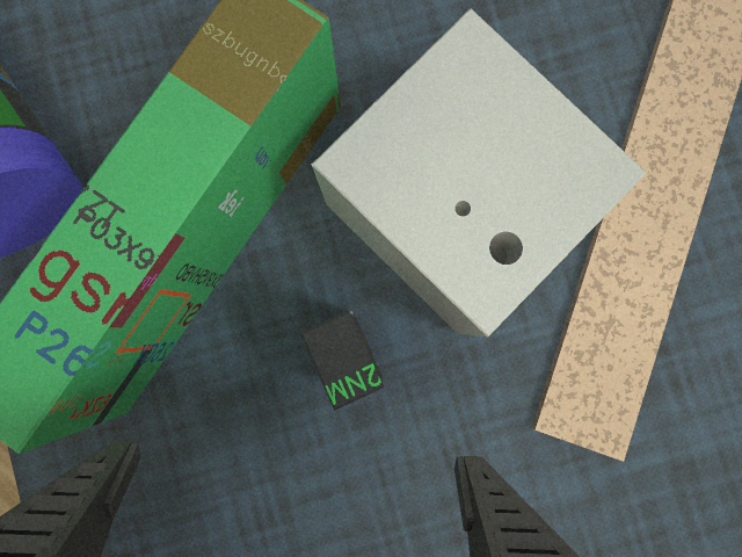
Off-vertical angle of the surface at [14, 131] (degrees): 27°
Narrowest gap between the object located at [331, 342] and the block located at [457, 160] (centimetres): 2.1cm
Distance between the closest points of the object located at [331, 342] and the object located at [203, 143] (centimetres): 4.0cm
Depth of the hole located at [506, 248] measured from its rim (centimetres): 1.7cm
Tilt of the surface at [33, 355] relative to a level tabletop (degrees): 0°
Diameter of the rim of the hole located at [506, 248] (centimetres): 0.9cm
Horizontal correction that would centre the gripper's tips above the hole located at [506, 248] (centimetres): 7.2cm
